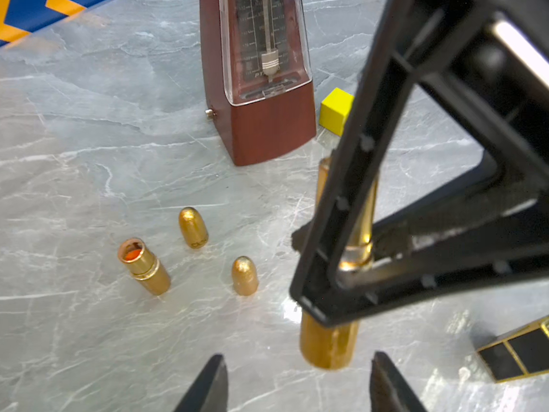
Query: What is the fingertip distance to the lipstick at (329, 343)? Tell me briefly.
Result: I estimate 1.1cm.
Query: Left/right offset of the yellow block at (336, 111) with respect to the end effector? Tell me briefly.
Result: About 3.5cm to the right, I think.
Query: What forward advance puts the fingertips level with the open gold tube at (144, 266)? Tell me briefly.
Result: About 10.5cm.
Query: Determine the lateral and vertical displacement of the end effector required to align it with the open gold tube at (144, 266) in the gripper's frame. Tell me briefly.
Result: Move the gripper 10.2cm to the left and 5.2cm down.
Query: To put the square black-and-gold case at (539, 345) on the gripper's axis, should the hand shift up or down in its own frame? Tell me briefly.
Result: It's down in the gripper's frame.
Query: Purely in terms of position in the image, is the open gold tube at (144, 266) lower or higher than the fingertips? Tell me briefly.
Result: In the image, the open gold tube at (144, 266) appears higher than the fingertips.
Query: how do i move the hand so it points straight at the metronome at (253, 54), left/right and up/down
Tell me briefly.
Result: Just 3.7cm to the left and 5.9cm up.
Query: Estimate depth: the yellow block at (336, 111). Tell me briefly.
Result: Looks like 32.5cm.
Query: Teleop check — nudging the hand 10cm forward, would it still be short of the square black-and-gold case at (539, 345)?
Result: no
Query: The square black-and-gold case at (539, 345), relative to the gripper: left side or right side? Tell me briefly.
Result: Should be right.
